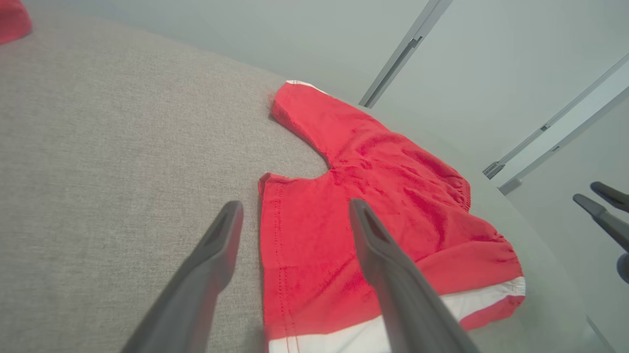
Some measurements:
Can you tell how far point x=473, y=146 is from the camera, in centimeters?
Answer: 128
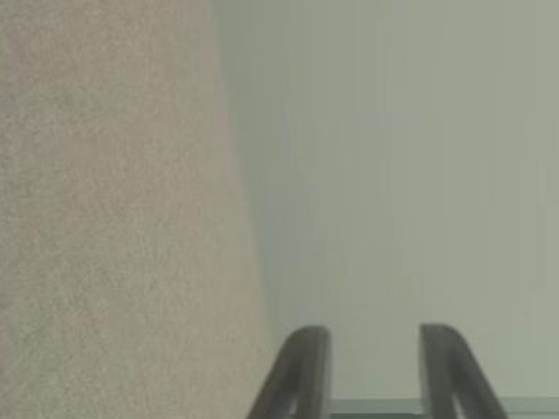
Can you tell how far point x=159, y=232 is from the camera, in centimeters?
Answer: 32
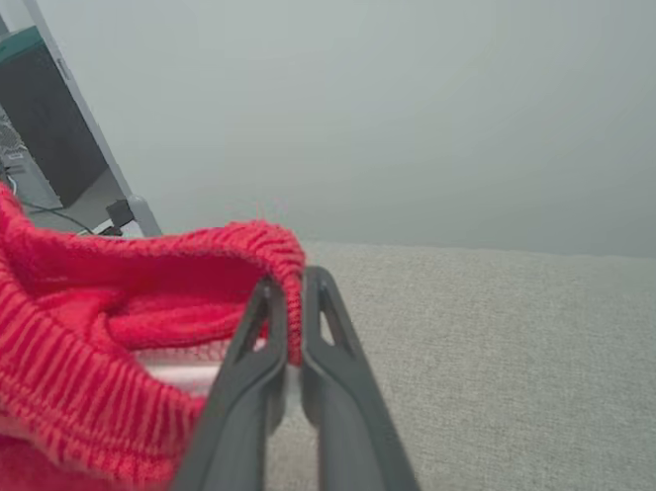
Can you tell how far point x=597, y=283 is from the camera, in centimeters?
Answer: 34
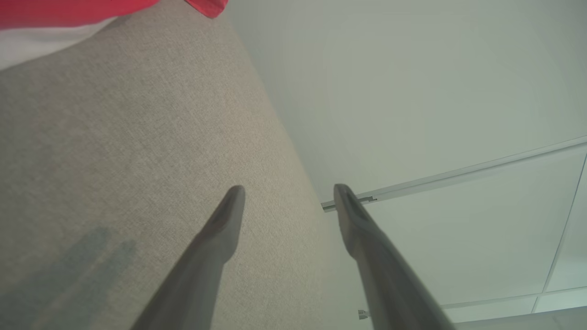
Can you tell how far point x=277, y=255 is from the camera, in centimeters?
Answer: 27
